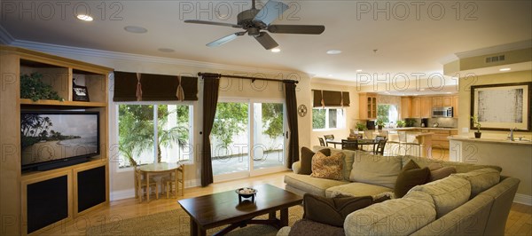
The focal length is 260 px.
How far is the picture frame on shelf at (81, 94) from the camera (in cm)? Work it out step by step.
Edges: (72, 94), (88, 94)
True size ~ 23.8 cm
Size in the image = 88 - 72 = 16 px
Depth = focal length * true size / size in the image = 260 * 23.8 / 16 = 386.8 cm
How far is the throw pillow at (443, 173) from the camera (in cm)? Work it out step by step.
Edges: (430, 177), (456, 169)
True size ~ 28.7 cm
Size in the image = sqrt((456 - 430)**2 + (177 - 169)**2) = 27 px
Depth = focal length * true size / size in the image = 260 * 28.7 / 27 = 276.4 cm
